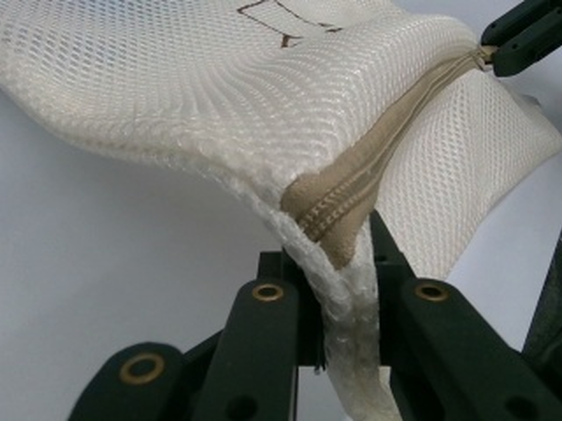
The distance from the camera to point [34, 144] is 15.5 cm.
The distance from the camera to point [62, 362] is 11.6 cm.
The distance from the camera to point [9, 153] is 15.0 cm.
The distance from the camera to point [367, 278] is 7.6 cm.
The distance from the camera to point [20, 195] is 14.1 cm.
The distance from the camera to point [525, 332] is 17.3 cm.
